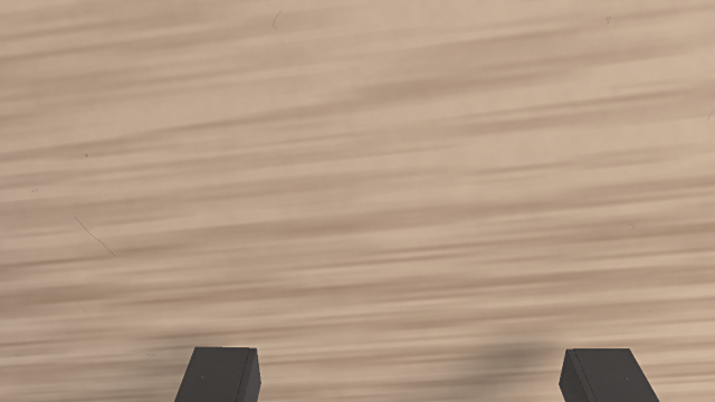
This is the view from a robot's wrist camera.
**Quick one: depth of the spot at x=258, y=262, in cm? Return JSON.**
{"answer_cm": 15.2}

**Quick one: depth of the spot at x=64, y=150, in cm? Return JSON.**
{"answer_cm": 13.8}

**Quick one: depth of the spot at x=304, y=102, in cm? Return JSON.**
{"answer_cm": 12.9}

